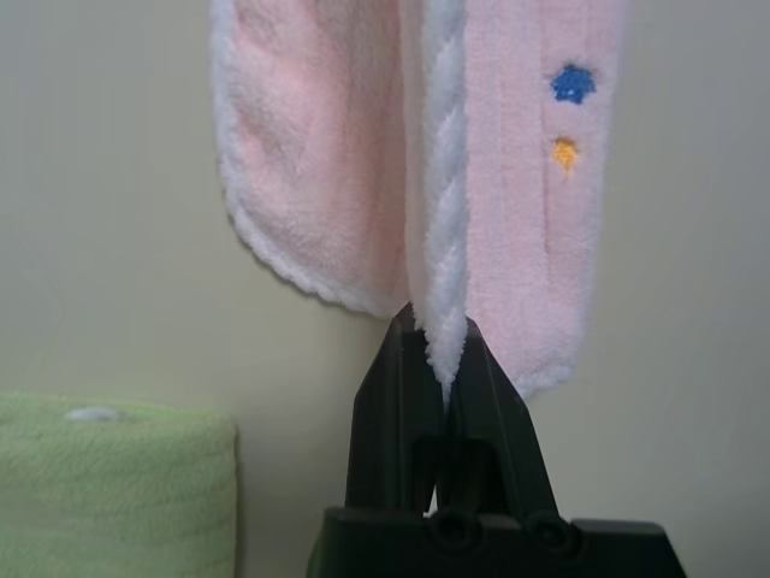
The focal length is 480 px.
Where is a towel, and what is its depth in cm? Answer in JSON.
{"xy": [373, 186], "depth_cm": 14.3}
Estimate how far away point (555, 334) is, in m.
0.16
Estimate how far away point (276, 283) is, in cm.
15.3
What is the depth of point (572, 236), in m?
0.16
